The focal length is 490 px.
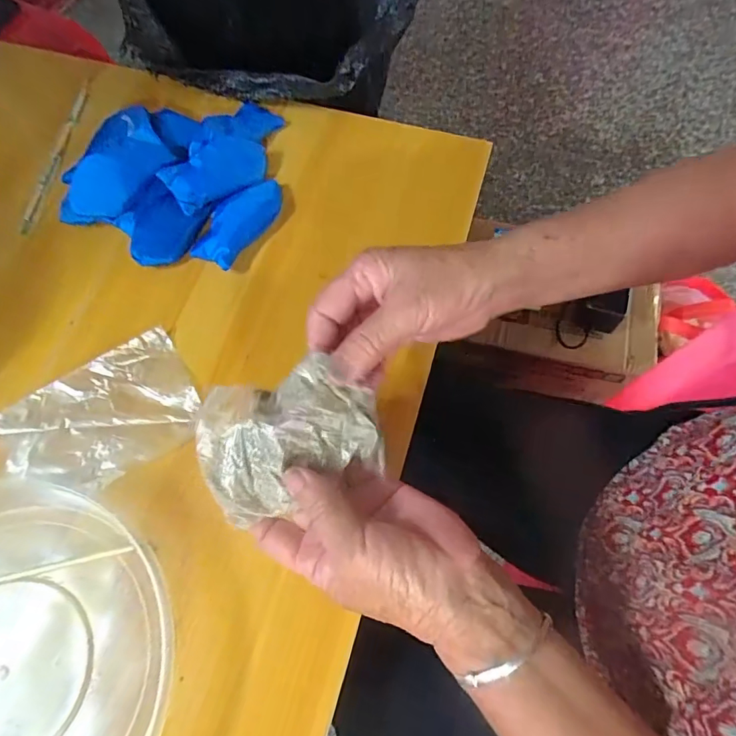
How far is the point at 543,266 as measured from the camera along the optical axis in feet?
0.943

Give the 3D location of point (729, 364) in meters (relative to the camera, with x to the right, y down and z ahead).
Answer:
(0.313, -0.003, 0.424)

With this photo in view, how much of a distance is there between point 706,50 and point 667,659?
154.0 cm

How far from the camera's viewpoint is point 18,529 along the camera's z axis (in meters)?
0.344

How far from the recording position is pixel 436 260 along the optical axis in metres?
0.274

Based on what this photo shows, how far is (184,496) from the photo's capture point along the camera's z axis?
352mm

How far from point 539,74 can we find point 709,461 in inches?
49.76

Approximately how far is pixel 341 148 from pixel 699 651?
0.477 m

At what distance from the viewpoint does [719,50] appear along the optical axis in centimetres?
125.5

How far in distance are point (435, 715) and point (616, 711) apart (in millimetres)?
140

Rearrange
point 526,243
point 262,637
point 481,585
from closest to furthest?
point 481,585
point 526,243
point 262,637

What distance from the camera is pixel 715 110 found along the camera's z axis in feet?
3.838

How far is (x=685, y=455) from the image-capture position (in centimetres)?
32.1

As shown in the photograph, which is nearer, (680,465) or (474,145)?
(680,465)

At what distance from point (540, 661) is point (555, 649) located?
0.042 ft

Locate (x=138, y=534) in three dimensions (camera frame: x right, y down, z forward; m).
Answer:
(-0.162, 0.118, 0.344)

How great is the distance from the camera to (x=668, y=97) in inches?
46.98

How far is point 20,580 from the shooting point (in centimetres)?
33.4

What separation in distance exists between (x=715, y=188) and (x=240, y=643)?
0.410 m

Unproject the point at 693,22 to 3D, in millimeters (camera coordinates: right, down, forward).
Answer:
(861, -912, 1297)

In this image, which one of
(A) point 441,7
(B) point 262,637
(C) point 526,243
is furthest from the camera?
(A) point 441,7

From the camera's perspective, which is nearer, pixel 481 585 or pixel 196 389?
pixel 481 585

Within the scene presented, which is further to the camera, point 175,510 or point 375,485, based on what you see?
point 175,510
